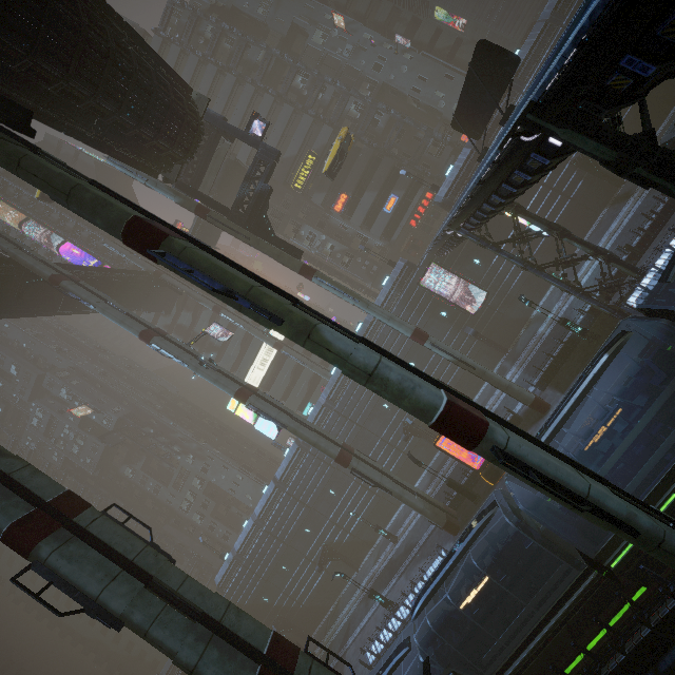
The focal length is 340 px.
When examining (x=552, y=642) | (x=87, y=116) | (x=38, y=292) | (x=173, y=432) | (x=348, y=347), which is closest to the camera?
(x=348, y=347)

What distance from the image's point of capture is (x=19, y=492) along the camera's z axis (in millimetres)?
11523

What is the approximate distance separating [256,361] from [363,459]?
1142 inches

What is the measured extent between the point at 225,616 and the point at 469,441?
1043 cm

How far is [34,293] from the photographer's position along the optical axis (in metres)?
31.2

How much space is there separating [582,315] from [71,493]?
102 ft

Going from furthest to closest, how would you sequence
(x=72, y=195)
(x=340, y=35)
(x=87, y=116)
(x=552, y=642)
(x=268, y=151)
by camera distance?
(x=340, y=35) > (x=268, y=151) > (x=87, y=116) > (x=552, y=642) > (x=72, y=195)

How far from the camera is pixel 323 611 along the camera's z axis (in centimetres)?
4162

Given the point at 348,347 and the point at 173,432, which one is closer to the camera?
the point at 348,347

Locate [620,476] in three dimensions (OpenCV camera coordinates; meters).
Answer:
(11.07, 5.42, 13.20)

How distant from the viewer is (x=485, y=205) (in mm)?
14750

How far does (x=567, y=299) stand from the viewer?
1110 inches

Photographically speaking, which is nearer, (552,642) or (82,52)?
(552,642)

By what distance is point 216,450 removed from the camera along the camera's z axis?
59281 mm

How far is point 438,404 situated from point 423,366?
2897 cm

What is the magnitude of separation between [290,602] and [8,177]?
7794 centimetres

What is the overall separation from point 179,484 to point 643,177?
69088 millimetres

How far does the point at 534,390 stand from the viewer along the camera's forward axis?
993 inches

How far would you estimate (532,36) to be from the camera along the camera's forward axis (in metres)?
31.2

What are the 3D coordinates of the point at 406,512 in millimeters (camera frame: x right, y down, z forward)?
(7266, 18360, 35500)

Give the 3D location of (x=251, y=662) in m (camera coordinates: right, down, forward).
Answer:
(-2.69, 10.19, 10.57)

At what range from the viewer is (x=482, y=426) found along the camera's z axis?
770 centimetres

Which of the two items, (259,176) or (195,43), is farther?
(195,43)
